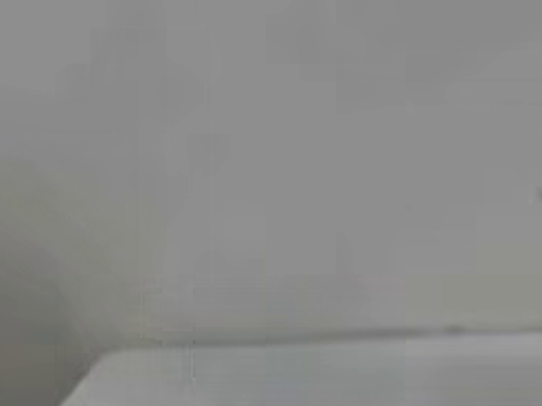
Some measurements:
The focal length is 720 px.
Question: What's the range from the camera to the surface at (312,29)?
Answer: 664 mm

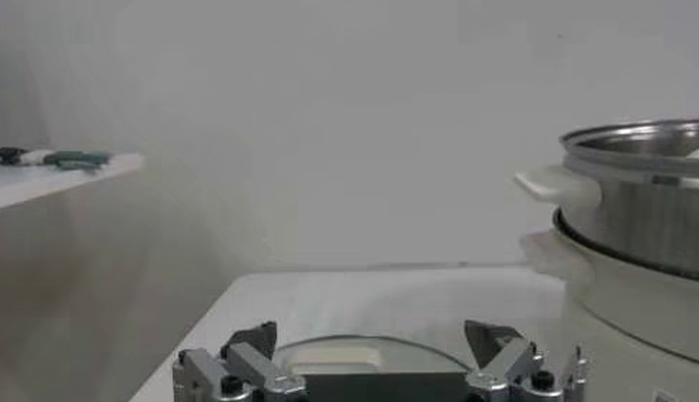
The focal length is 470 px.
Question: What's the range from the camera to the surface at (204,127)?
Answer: 723 mm

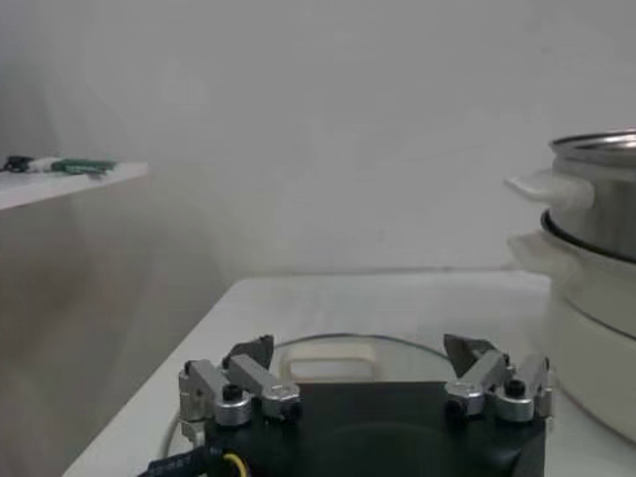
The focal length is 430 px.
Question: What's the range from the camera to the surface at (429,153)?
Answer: 647 mm

